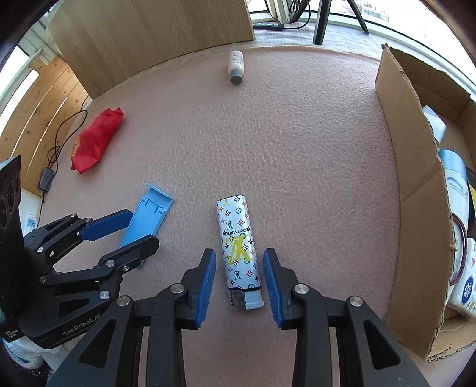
Operator: Which side of the image would the white patterned lighter move toward on its way to the red pouch, the left or the right?
Robot: left
Operator: For the red pouch to reach the white patterned lighter, which vertical direction in the image does it need to move?
Robot: down
Operator: is the red pouch farther from the camera than the white patterned lighter or closer? one word please
Robot: farther
Operator: The white patterned lighter wider than 2 inches? True or false?
Robot: False.
